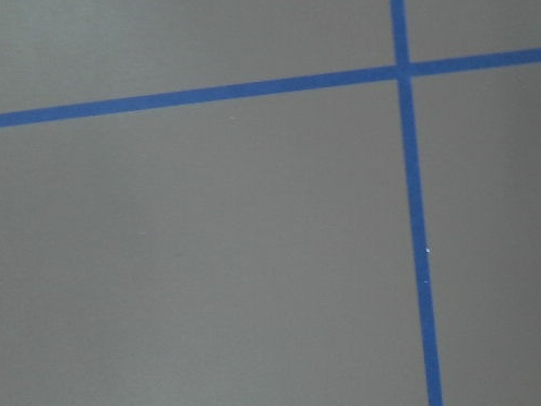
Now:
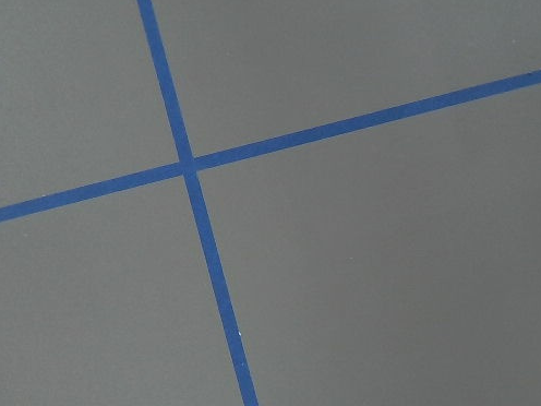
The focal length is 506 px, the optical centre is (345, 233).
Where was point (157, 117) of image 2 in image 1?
[380, 15]
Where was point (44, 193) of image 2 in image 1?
[257, 78]
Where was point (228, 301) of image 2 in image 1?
[421, 215]
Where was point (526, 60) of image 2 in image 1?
out of view
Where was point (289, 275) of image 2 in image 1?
[488, 199]
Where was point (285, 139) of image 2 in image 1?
[508, 56]
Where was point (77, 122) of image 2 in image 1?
[300, 11]
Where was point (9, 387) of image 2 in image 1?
[197, 263]
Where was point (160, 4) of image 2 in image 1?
out of view
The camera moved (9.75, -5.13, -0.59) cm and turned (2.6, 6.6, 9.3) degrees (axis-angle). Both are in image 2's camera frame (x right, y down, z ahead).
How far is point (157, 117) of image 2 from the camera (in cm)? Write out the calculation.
Match in image 1: (380, 15)
Lens distortion: small
With the camera's turn undone = (380, 15) rotated by (-2.6, -6.6, -9.3) degrees = (288, 43)
Shift in x = 288 - 157 = 131 px
Pixels from centre = 288 - 345 = -57 px
Depth = (focal length × move right - pixels from centre × move ahead) / shift = (506 × 9.75 - (-57) × (-0.59)) / 131 = (4933.5 - 33.63) / 131 = 4899.87 / 131 = 37.4 cm
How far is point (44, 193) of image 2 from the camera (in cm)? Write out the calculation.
Match in image 1: (257, 78)
Lens distortion: small
With the camera's turn undone = (257, 78) rotated by (-2.6, -6.6, -9.3) degrees = (174, 120)
Shift in x = 174 - 44 = 130 px
Pixels from centre = 174 - 345 = -171 px
Depth = (focal length × move right - pixels from centre × move ahead) / shift = (506 × 9.75 - (-171) × (-0.59)) / 130 = (4933.5 - 100.89) / 130 = 4832.61 / 130 = 37.2 cm
